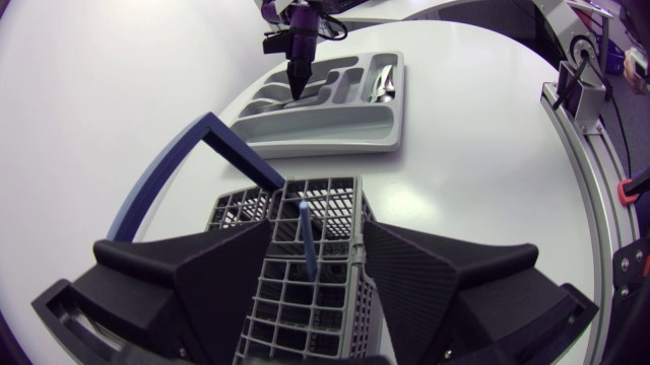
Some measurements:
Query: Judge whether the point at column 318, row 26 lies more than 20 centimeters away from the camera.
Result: Yes.
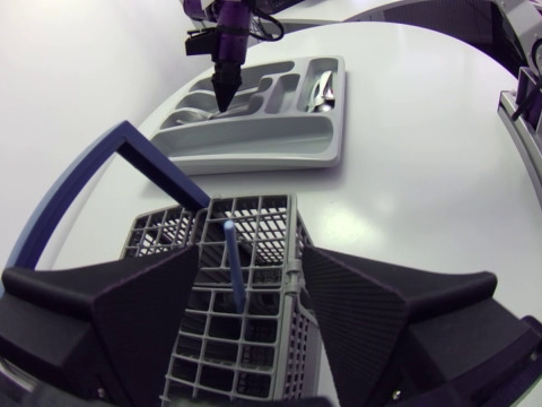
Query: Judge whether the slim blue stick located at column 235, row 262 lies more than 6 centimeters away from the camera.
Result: Yes.
